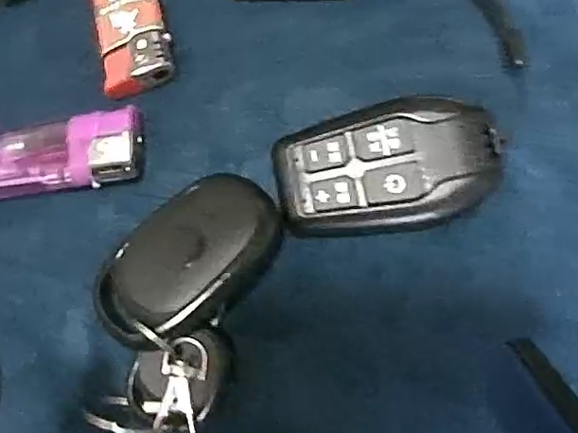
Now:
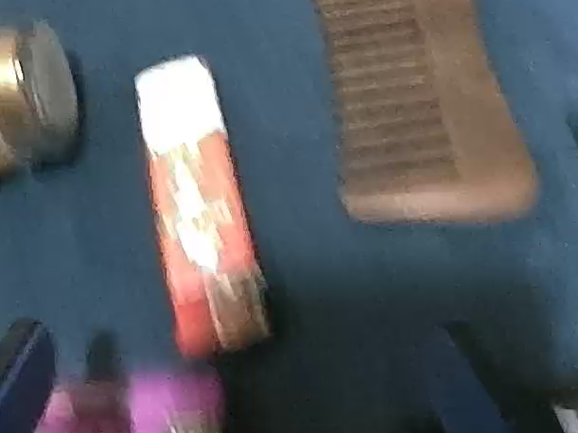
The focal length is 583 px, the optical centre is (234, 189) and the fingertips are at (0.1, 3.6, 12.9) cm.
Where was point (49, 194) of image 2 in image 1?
[17, 17]
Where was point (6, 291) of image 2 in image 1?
out of view
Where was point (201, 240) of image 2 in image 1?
[124, 16]
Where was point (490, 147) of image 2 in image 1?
out of view
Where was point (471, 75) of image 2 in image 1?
out of view
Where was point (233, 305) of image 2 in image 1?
[146, 54]
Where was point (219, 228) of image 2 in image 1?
[138, 6]
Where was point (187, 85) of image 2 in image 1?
out of view
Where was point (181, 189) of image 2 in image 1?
out of view
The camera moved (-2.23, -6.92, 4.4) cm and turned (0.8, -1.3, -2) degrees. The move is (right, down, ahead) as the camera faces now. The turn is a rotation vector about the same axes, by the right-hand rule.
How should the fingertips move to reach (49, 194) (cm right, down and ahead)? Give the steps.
Match in image 1: (17, 17)
Lens distortion: too large to triangulate
Depth by eye: about 16.9 cm
Right of the camera = (x - centre x) * depth / focal length = (49 - 234) * 16.9 / 583 = -5.4 cm
Down from the camera = (y - centre y) * depth / focal length = (194 - 189) * 16.9 / 583 = 0.1 cm
From the fingertips = (right, down, depth) - fingertips = (-5.4, 0.1, 16.9) - (0.1, 3.6, 12.9) = (-5.5, -3.5, 4.0) cm
If I closed now, would that point be between the fingertips? no
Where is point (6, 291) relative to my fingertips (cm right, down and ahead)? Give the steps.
Match in image 1: out of view, so can't triangulate
Depth by eye: about 15.9 cm
Right of the camera: about -6.6 cm
Down from the camera: about 3.0 cm
From the fingertips = (right, down, depth) - fingertips = (-6.6, 3.0, 15.9) - (0.1, 3.6, 12.9) = (-6.7, -0.6, 3.0) cm
If I closed now, would that point be between the fingertips? no
